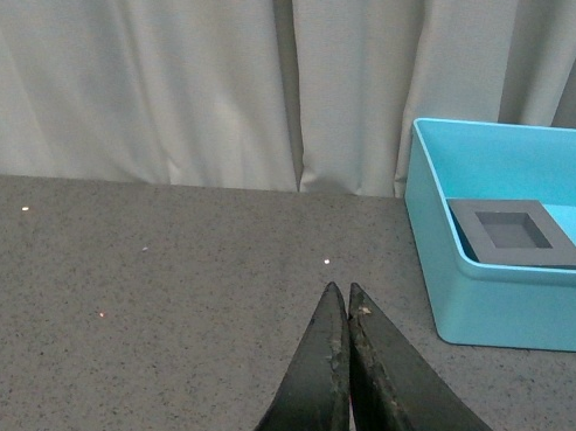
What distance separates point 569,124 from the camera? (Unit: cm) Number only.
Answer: 54.3
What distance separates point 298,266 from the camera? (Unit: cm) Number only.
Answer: 47.4
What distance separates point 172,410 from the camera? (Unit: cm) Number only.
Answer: 34.3
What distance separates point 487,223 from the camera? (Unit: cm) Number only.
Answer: 41.7
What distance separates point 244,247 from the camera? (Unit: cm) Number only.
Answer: 49.7
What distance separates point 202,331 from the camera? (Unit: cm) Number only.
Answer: 40.3
